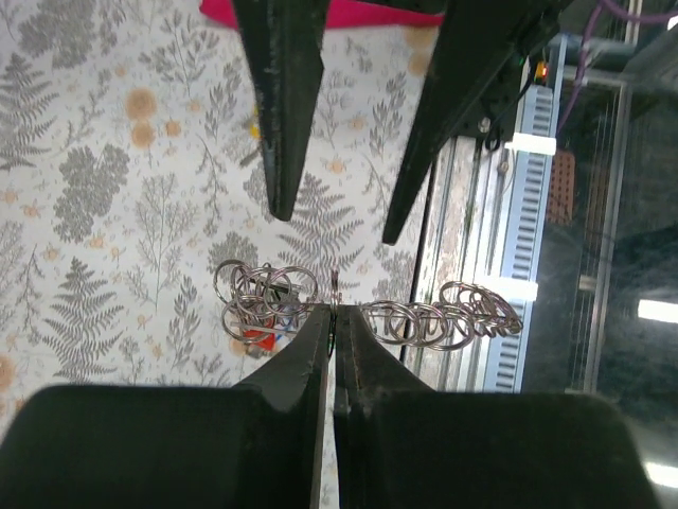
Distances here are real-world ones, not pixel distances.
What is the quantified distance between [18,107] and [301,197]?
0.39 metres

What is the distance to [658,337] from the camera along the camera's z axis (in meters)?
0.44

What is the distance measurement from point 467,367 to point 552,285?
0.13m

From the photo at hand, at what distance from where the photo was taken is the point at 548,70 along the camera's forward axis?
0.49 metres

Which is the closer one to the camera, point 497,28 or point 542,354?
point 497,28

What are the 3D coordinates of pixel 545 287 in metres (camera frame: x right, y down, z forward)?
(0.227, 0.031, 0.456)

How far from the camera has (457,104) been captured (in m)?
0.10

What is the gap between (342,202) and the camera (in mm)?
481

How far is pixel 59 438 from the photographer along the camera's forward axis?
0.03m

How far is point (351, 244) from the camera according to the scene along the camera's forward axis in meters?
0.47

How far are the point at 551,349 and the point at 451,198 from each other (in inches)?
7.84

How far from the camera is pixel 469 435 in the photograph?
3.1 centimetres

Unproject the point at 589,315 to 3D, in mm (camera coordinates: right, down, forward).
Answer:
(273, 61, 450)

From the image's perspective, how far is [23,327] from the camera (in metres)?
0.49

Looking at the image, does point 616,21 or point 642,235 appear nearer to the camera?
point 642,235

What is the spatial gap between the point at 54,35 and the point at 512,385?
0.71 m

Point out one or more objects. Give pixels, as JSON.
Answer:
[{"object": "thin silvery keyring", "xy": [334, 284]}, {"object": "red-headed key", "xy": [255, 337]}, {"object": "link chain", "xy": [450, 319]}]

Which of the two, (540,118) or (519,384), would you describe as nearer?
(519,384)
